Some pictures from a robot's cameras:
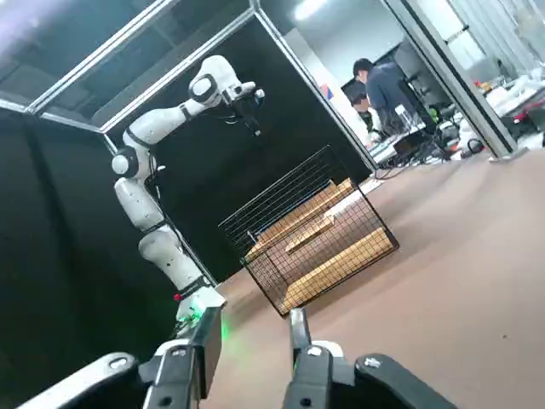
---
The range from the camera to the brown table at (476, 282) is 39.5 cm.
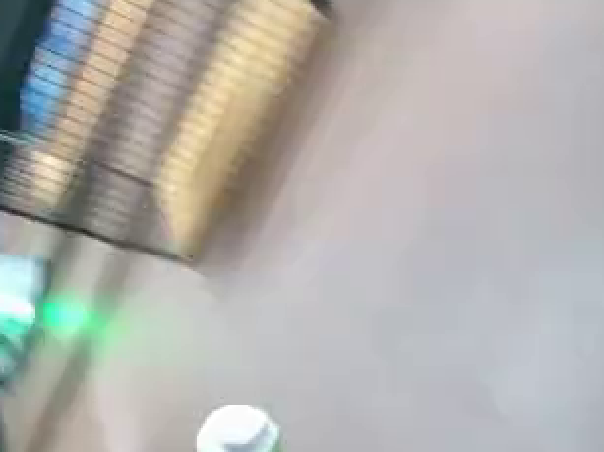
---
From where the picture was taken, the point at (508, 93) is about 46.3 cm away.
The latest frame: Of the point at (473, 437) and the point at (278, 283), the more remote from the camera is the point at (278, 283).
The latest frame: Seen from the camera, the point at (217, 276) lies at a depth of 72.7 cm.
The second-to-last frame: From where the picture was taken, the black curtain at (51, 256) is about 102.7 cm away.
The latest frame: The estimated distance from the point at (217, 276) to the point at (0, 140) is 24.3 cm.
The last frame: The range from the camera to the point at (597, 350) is 35.8 cm.
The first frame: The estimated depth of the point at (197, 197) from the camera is 189.3 cm.
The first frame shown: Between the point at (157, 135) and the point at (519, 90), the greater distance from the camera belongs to the point at (157, 135).
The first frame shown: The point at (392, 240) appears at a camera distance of 67.2 cm.
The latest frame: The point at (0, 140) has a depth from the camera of 72.5 cm.
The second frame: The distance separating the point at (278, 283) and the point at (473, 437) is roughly 25.7 cm.
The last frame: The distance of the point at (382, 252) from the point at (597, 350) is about 18.8 cm.
